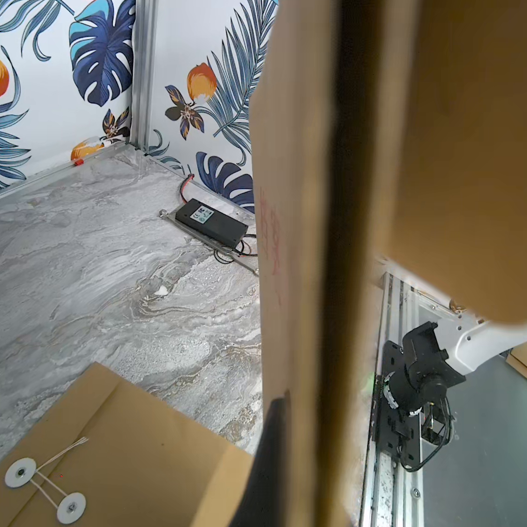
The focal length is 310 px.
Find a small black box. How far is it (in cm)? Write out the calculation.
Position in the image: (196, 215)
Edge pixels: (181, 207), (241, 238)
Span in the image = sqrt((241 - 181)^2 + (238 - 207)^2) = 68 px
True span: about 14.0 cm
Distance from the camera = focal length * true span / span in the image = 310 * 14.0 / 68 = 63.8 cm
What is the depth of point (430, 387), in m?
0.452
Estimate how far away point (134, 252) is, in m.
0.564
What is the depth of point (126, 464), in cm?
35.6
